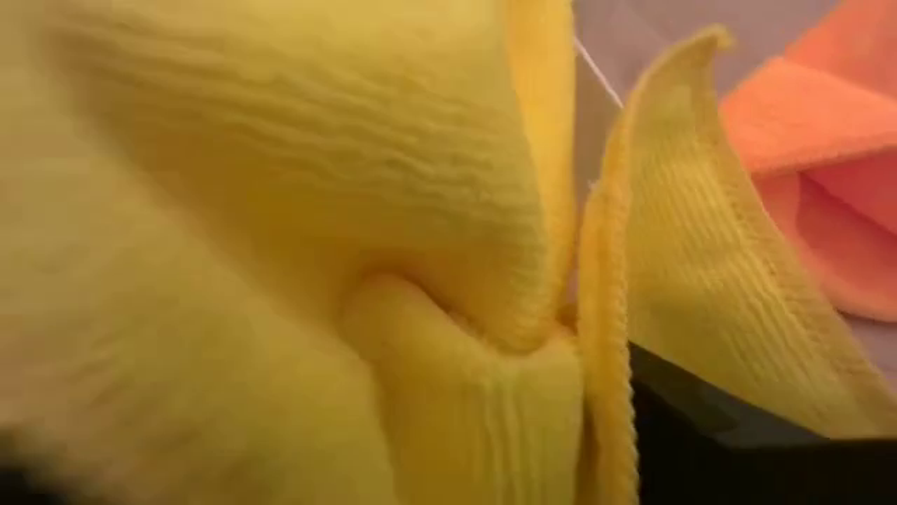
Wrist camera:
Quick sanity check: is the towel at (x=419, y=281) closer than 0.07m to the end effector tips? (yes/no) yes
